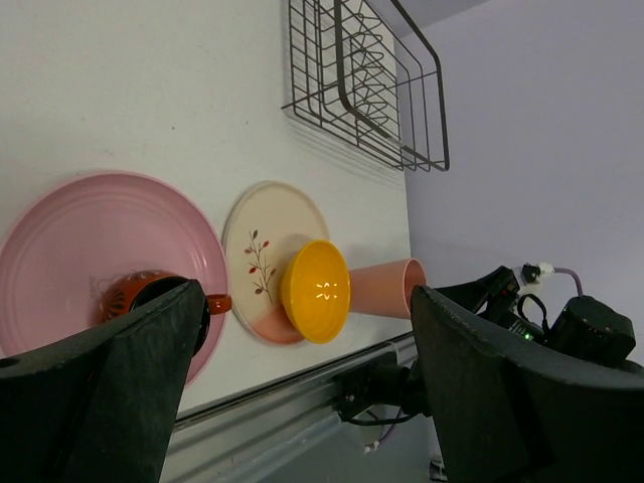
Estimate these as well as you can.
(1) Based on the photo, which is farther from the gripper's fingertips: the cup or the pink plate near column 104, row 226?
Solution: the cup
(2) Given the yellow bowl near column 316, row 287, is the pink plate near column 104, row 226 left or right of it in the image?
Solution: left
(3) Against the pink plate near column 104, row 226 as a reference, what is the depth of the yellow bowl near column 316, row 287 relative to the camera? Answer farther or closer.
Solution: farther
